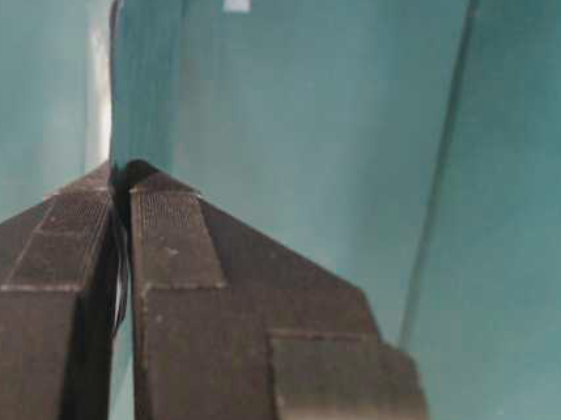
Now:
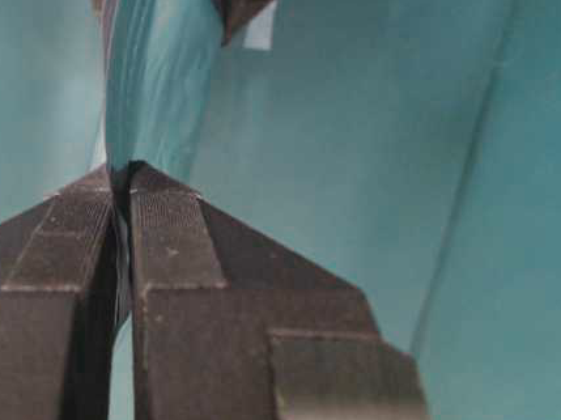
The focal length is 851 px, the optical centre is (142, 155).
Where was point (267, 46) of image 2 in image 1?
[246, 8]
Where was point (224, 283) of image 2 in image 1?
on the gripper
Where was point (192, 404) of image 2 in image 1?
on the gripper
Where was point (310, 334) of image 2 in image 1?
on the gripper
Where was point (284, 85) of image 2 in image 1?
[265, 45]
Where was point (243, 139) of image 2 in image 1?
[230, 99]
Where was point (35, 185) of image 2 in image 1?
[34, 154]
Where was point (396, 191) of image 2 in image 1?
[382, 143]
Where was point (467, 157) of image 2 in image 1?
[448, 106]
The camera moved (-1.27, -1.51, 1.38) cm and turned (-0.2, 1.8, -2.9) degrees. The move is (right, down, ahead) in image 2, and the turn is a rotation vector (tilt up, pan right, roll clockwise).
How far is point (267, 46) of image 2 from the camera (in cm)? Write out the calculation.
In image 1: (246, 8)
Lens distortion: small
Corrected for the turn = (246, 8) rotated by (0.2, -1.8, 2.9) degrees = (226, 10)
Shift in x = 226 − 267 = -41 px
Pixels from centre = 226 − 142 = 84 px
Depth = (focal length × move right − pixels from centre × move ahead) / shift = (851 × (-1.27) − 84 × 1.38) / (-41) = (-1080.77 − 115.92) / (-41) = -1196.69 / (-41) = 29.2 cm
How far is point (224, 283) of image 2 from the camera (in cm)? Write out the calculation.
In image 1: it moves with the camera, so can't triangulate
Depth ≈ 9.3 cm
